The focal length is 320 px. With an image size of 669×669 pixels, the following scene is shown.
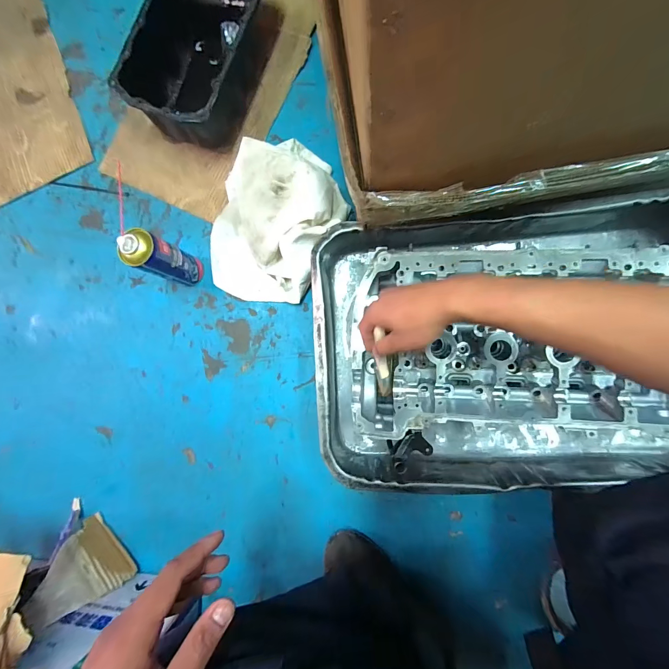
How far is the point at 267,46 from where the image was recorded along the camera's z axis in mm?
675

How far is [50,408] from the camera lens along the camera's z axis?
28.05 inches

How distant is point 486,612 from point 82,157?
4.050ft

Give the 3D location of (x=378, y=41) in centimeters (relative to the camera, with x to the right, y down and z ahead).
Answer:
(3.0, -20.1, 22.2)

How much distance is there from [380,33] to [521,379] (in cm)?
48.6

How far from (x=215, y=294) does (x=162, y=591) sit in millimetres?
519

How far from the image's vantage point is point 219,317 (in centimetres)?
66.2

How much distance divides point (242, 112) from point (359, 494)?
2.632 feet

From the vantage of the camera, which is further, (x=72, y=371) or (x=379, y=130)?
(x=72, y=371)

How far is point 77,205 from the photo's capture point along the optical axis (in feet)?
2.357

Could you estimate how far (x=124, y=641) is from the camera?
21.1 cm

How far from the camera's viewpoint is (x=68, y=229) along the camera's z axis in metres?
0.714

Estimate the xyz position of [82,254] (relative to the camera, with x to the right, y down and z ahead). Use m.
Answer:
(-0.556, -0.177, 0.710)

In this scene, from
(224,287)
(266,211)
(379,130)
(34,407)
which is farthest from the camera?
(34,407)

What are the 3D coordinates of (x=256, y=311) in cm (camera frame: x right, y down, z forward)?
(-15.9, -4.7, 65.4)

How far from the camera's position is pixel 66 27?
28.87 inches

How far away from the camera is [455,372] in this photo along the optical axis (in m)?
0.534

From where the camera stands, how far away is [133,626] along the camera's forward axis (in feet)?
0.707

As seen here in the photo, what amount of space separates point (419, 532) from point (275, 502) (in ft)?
0.907

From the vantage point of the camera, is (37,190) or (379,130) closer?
(379,130)

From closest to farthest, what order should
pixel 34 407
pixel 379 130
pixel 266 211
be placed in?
pixel 379 130, pixel 266 211, pixel 34 407

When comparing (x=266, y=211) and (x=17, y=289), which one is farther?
(x=17, y=289)

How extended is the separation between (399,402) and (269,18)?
2.619 ft
